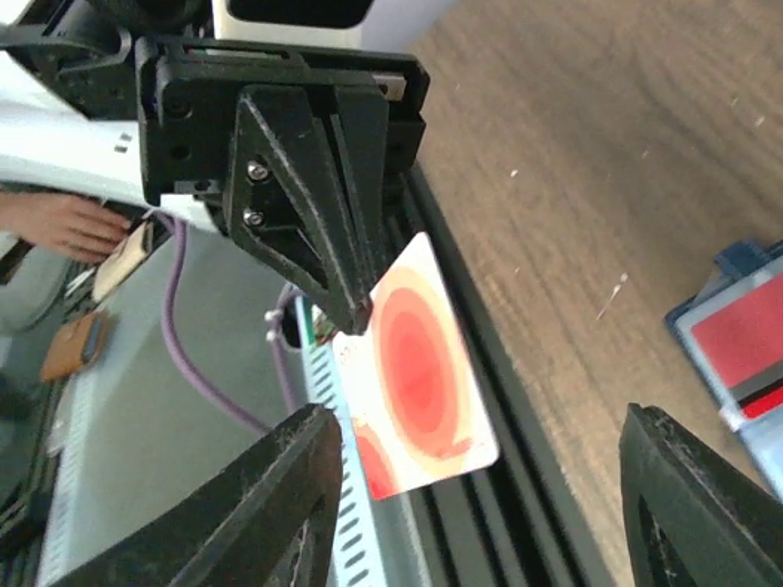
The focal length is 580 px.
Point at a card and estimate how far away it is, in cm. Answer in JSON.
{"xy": [413, 400], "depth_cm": 15.1}
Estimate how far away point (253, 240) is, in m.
0.203
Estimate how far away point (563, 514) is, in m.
0.315
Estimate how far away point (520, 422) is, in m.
0.357
